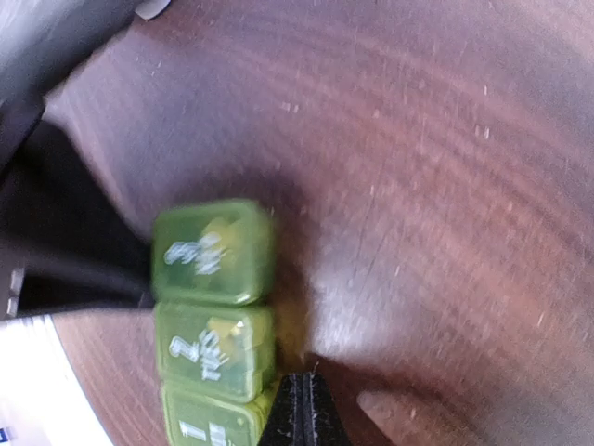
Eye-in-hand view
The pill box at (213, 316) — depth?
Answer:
3.3 inches
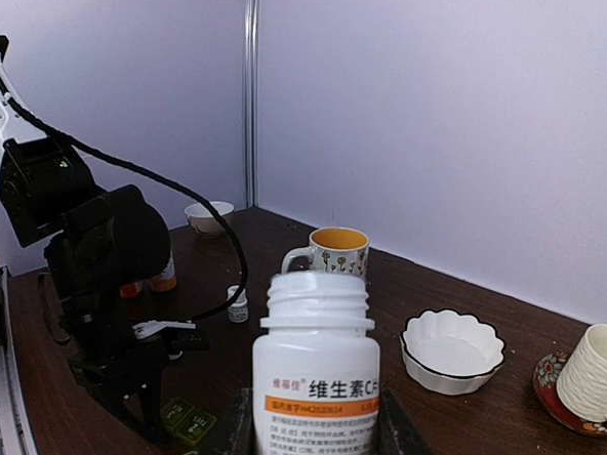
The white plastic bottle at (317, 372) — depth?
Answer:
3.0 inches
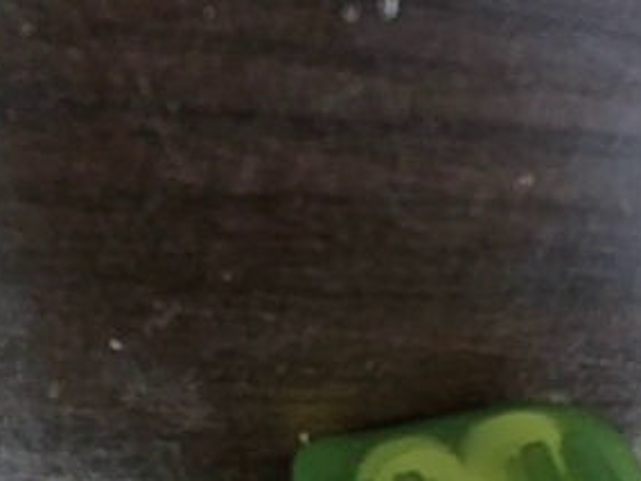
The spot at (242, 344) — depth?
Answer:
2.9 inches
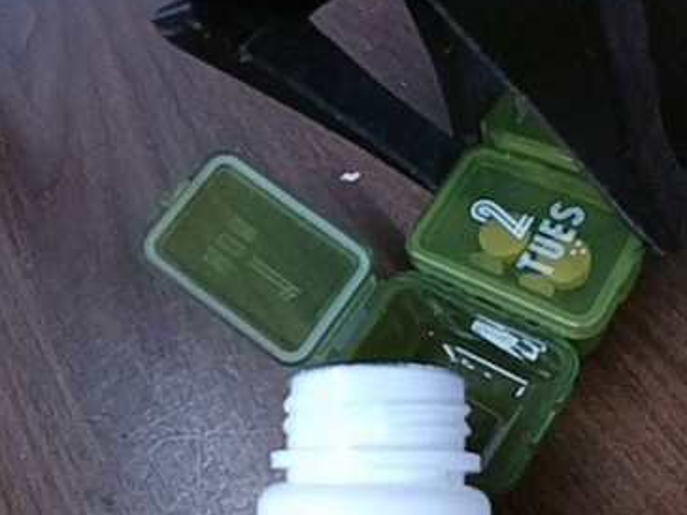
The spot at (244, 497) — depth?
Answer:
5.1 inches
